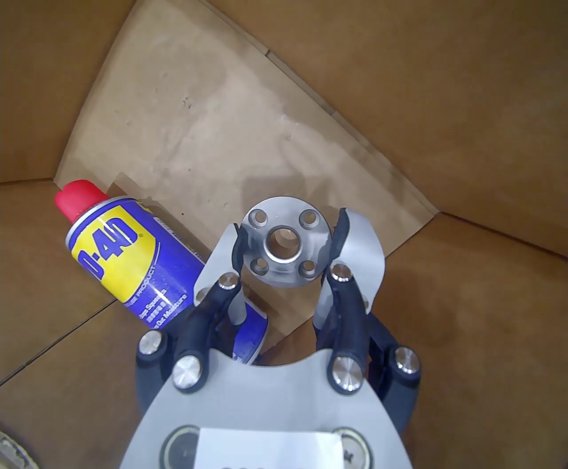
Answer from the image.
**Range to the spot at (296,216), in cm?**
11.6 cm

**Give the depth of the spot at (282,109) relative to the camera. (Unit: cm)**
15.6 cm

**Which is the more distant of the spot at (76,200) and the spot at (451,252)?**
the spot at (76,200)

